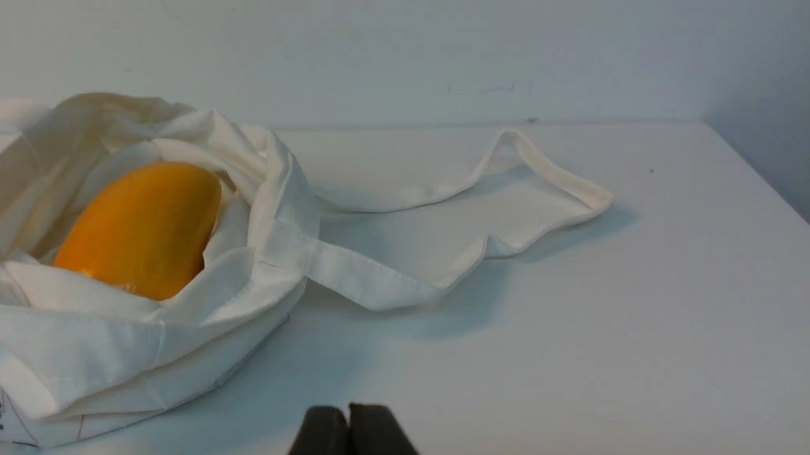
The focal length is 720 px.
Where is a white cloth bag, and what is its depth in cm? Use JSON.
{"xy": [119, 347], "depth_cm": 25.7}
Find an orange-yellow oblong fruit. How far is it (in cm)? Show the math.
Position in the image: (142, 229)
Opposite edges: (90, 203), (207, 244)
Apparent size = √((207 − 90)² + (244 − 203)²) = 124 px
Real size ≈ 5.9 cm
Distance = focal length × real size / apparent size = 720 × 5.9 / 124 = 34.3 cm
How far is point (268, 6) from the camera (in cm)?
48.6
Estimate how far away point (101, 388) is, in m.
0.258
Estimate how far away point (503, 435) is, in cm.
30.3
